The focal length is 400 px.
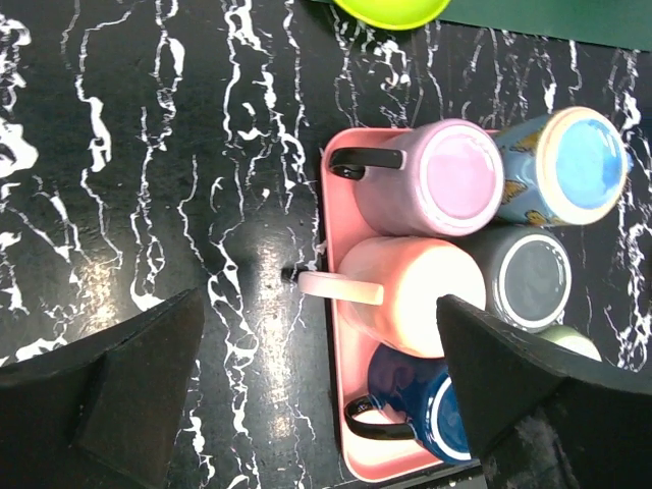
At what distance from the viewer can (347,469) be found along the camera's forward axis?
1.148 feet

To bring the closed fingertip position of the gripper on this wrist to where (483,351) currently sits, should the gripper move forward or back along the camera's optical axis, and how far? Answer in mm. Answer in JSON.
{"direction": "back", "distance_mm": 43}

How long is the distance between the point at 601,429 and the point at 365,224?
28.9 centimetres

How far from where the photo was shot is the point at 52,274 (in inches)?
10.74

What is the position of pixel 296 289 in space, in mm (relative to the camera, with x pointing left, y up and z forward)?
(25, -35, 331)

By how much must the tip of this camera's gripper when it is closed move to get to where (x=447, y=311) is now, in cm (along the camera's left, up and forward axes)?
(-4.3, -0.2, -1.2)

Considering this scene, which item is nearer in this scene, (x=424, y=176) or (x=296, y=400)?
(x=424, y=176)

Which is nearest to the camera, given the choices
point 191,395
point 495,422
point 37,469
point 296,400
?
point 37,469

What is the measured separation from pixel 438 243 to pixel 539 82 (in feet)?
0.871

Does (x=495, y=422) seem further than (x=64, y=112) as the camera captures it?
No

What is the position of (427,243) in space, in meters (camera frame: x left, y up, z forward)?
(-0.068, 0.003, 0.269)

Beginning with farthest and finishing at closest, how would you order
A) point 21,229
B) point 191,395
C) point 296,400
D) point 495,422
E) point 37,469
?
1. point 296,400
2. point 191,395
3. point 21,229
4. point 495,422
5. point 37,469

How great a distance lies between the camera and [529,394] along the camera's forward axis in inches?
3.26

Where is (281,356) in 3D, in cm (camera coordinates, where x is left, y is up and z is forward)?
(3.8, -8.9, 32.8)

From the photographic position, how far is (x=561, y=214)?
27.6 centimetres

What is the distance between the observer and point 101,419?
7.9 cm

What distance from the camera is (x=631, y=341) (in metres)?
0.465

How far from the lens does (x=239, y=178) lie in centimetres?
31.3

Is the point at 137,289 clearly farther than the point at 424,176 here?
Yes

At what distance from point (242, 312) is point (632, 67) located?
0.513 meters

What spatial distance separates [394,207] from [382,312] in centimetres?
8.0

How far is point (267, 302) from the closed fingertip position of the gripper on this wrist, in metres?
0.181

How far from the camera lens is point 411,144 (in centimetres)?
27.4

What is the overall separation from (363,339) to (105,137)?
0.844 feet

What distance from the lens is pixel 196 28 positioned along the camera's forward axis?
300 millimetres

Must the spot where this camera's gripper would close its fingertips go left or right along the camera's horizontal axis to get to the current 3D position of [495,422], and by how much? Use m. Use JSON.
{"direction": "right", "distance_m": 0.044}

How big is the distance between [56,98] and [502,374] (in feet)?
1.046
